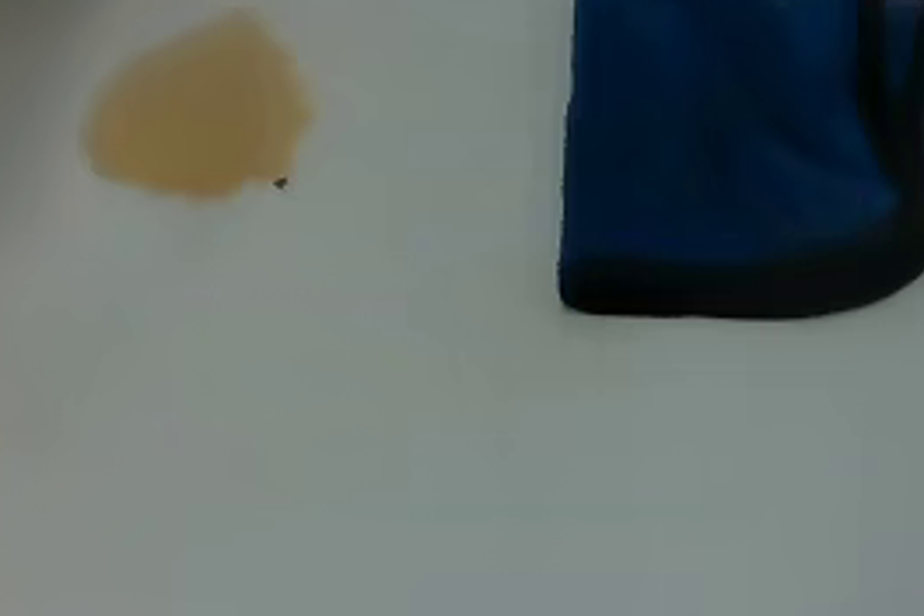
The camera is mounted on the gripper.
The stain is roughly 2.5 inches across.
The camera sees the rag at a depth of 23.3 inches.
